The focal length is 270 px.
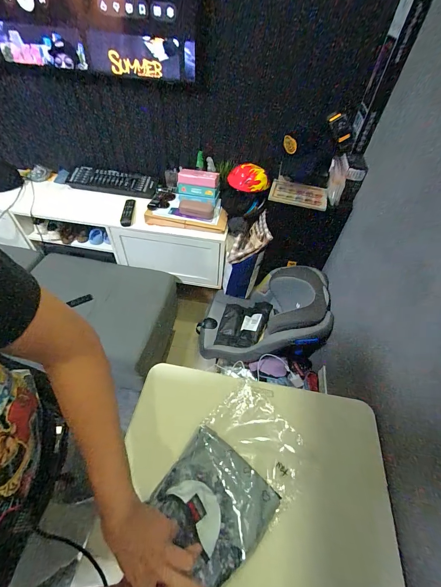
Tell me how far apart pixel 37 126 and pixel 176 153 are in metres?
0.710

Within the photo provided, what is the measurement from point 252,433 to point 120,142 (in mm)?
1455

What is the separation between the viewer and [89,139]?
1.380m

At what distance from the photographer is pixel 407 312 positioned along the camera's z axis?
43.94 inches

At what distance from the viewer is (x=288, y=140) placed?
1.027m

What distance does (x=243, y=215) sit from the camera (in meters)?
1.266

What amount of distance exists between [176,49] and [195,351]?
4.544 feet

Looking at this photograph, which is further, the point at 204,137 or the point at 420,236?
the point at 204,137

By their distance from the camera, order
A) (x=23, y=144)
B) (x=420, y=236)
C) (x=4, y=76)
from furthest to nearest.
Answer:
(x=23, y=144) → (x=4, y=76) → (x=420, y=236)

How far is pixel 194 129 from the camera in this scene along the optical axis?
123.0 cm

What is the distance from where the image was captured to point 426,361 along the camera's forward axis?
3.386ft

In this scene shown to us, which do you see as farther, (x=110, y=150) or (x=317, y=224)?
(x=110, y=150)

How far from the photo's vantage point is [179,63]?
1.020 metres

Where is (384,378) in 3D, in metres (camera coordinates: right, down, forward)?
(0.666, 0.343, 1.082)

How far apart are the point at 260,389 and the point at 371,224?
3.025ft

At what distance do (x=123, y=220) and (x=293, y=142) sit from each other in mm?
808

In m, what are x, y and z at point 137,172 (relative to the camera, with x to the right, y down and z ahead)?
(-0.441, -0.641, 1.415)

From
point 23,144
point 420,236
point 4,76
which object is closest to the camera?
point 420,236

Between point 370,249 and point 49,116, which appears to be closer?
point 370,249

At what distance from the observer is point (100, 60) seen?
1.053 metres

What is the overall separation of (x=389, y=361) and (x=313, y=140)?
3.197 ft

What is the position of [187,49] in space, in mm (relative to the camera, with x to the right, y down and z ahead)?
(-117, -875, 957)

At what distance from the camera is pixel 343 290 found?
4.134ft
